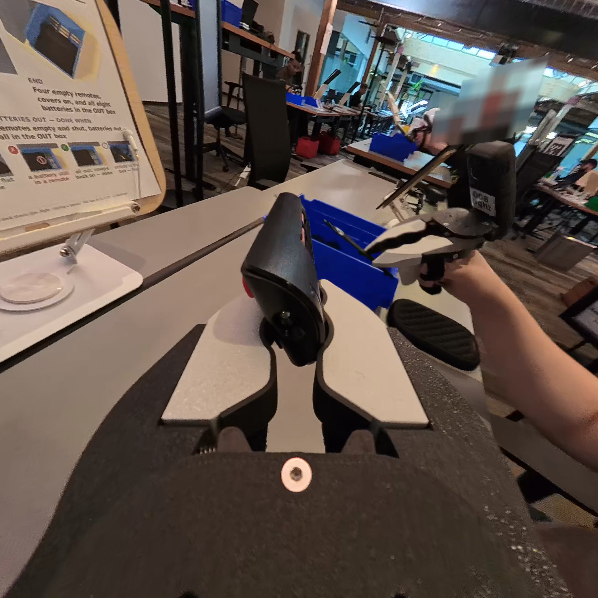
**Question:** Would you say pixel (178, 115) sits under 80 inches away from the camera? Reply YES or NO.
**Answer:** NO

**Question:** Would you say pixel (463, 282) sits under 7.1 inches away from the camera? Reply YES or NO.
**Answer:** NO

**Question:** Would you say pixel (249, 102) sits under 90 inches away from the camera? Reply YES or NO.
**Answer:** YES

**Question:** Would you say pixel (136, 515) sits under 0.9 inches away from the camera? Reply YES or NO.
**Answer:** NO

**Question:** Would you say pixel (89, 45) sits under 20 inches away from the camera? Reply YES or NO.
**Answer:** YES

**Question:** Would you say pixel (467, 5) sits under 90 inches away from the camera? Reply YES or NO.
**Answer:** NO

